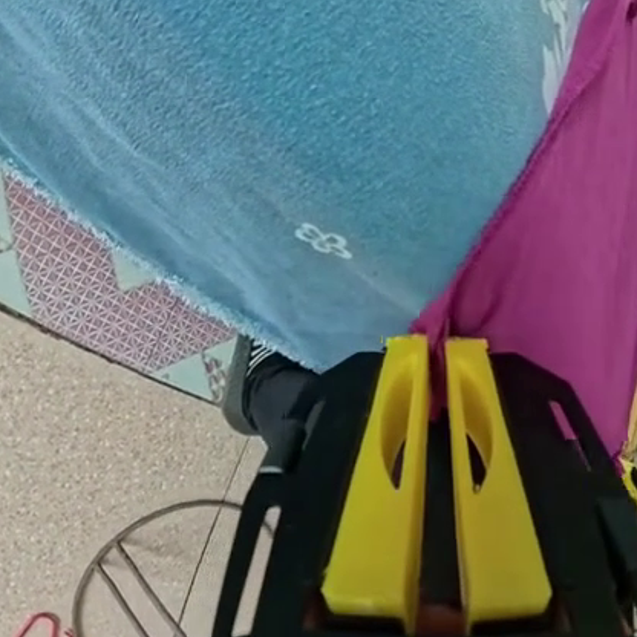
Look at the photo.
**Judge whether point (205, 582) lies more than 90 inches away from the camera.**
No.

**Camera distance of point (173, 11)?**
125 millimetres.

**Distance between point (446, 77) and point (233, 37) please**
90 millimetres.

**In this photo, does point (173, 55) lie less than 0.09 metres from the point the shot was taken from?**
No.

